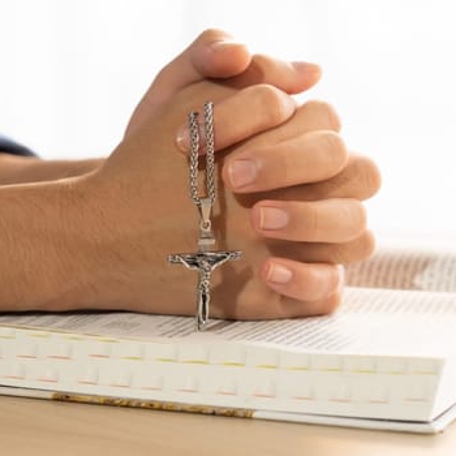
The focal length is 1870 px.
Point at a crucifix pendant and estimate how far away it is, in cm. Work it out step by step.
Position in the image: (205, 213)
Edge pixels: (205, 106), (205, 325)
Apparent span = 325 - 106 = 219 px
True span ~ 8.6 cm
Distance from the camera = focal length * true span / apparent span = 1870 * 8.6 / 219 = 73.4 cm
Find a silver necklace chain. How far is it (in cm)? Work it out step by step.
Position in the image: (197, 160)
Edge pixels: (203, 229), (206, 103)
Apparent span = sqrt((206 - 203)**2 + (229 - 103)**2) = 126 px
True span ~ 5.0 cm
Distance from the camera = focal length * true span / apparent span = 1870 * 5.0 / 126 = 74.2 cm
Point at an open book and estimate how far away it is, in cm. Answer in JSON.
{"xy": [305, 361], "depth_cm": 66.0}
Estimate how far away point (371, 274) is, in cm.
88.1
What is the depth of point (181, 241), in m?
0.754
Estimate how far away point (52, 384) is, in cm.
68.5
